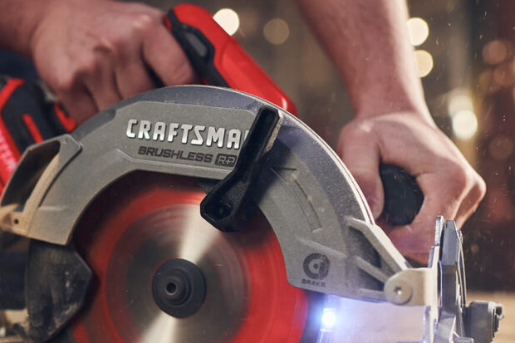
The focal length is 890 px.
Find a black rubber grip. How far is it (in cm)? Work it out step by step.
Pixel: (399, 195)
Endpoints: (392, 164), (406, 224)
Span in the image = sqrt((406 - 392)^2 + (224 - 164)^2) = 62 px
Physical span ≈ 4.4 cm
Depth = focal length * physical span / span in the image = 890 * 4.4 / 62 = 63.2 cm
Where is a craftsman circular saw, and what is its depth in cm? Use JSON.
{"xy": [210, 230], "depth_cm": 61.4}
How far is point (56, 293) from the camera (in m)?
0.658
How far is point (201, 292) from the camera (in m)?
0.611
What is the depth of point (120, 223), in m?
0.650
